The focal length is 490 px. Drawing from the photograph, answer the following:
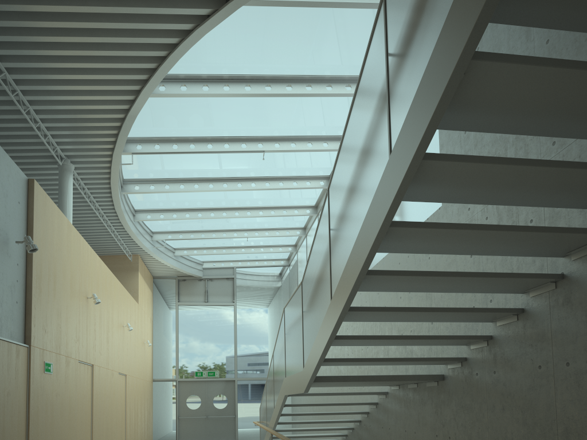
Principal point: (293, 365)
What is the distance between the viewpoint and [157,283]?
16679 millimetres

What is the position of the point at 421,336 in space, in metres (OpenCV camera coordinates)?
(1.15, -0.26, 4.35)

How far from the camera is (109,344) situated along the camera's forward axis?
9.95 meters

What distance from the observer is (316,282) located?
4665 mm

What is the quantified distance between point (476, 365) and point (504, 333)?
563 mm

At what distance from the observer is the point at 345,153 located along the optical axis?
354cm

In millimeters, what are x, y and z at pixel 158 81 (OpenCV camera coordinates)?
(-1673, -3522, 6034)

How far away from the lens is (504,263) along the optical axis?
424 cm

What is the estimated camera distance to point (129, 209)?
11.2 metres

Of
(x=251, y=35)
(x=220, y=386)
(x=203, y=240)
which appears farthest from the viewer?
(x=220, y=386)

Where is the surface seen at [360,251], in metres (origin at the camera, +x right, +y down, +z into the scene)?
(0.43, -0.73, 3.12)

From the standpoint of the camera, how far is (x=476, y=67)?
76.6 inches

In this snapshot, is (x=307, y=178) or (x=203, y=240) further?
(x=203, y=240)

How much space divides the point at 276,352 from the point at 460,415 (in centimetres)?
363

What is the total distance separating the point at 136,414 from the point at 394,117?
11.8 m

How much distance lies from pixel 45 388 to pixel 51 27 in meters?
4.10

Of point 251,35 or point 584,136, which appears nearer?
point 584,136

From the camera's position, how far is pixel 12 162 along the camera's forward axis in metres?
5.52

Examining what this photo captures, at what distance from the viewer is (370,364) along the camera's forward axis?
5127 mm

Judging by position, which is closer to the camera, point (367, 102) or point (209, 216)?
point (367, 102)

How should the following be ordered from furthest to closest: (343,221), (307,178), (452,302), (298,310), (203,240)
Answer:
(203,240)
(307,178)
(298,310)
(452,302)
(343,221)

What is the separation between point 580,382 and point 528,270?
106 centimetres

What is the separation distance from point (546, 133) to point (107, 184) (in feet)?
27.3
